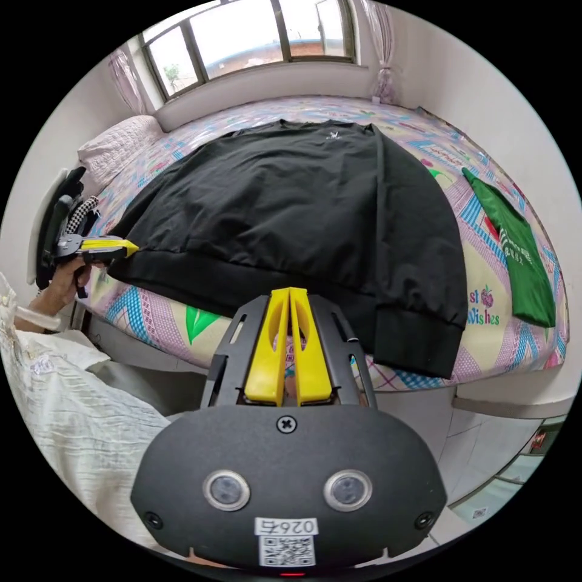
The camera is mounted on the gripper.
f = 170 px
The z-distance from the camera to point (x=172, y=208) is 16.2 in.
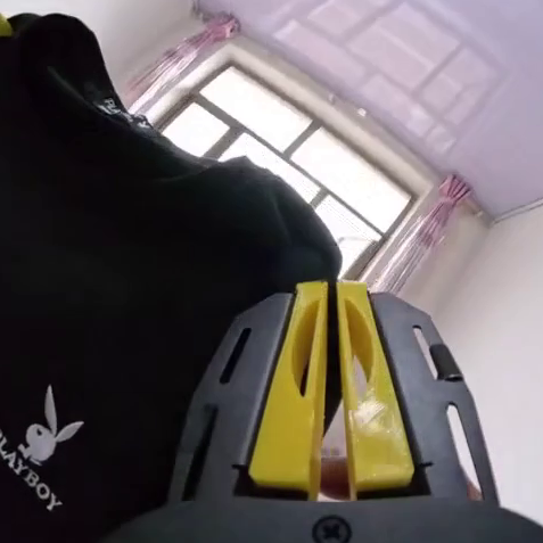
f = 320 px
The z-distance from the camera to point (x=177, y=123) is 148.7 in.
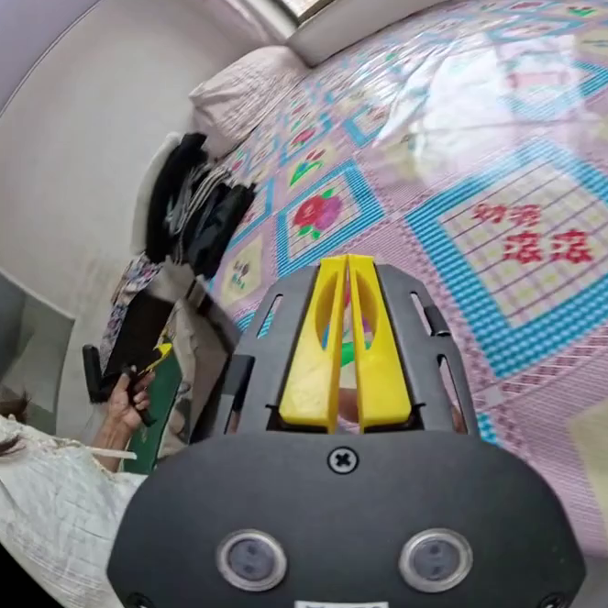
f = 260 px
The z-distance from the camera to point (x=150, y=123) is 95.2 in.
